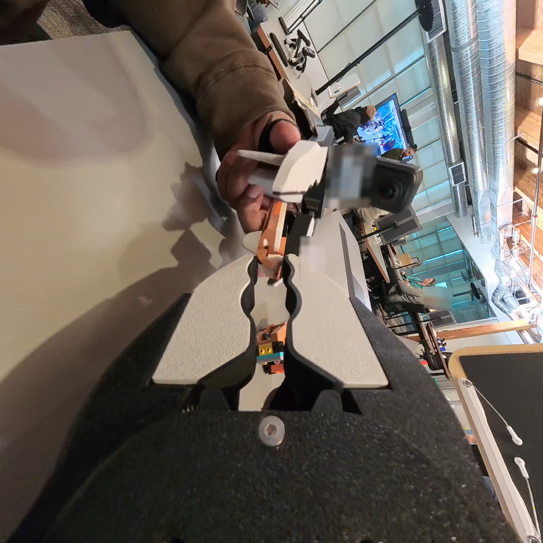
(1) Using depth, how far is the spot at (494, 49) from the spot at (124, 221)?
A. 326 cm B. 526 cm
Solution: B.
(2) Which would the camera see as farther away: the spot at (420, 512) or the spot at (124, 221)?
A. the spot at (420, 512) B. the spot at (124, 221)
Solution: B.
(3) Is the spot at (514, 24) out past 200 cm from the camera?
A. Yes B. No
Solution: A.
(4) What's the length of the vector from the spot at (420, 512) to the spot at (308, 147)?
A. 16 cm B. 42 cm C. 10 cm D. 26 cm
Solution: A.
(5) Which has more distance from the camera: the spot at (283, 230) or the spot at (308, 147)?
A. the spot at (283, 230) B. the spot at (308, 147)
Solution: A.
